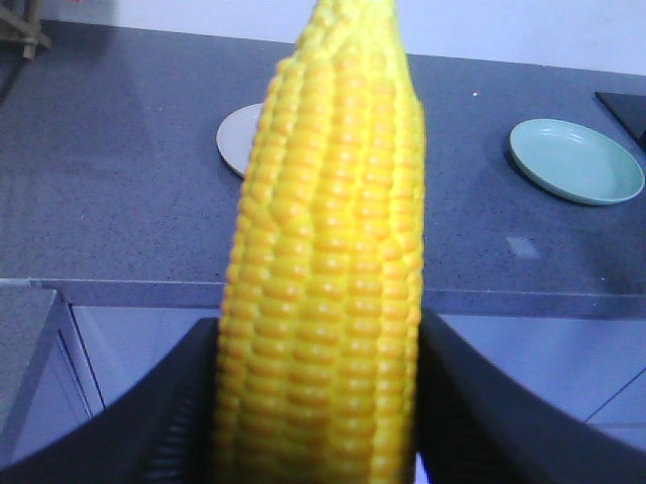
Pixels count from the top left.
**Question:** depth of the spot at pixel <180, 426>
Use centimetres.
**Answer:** about 8.1 cm

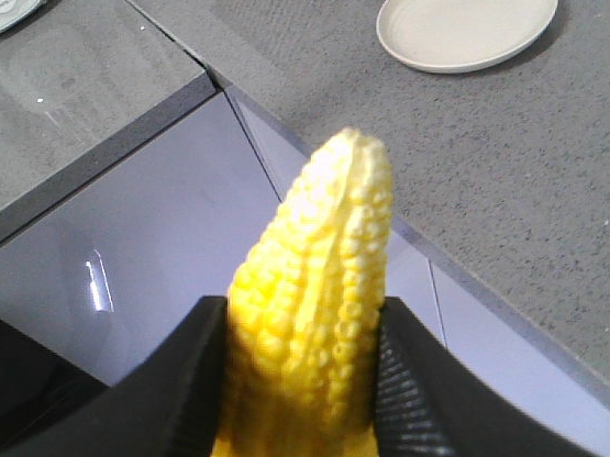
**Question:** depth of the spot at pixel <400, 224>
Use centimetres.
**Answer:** about 50.4 cm

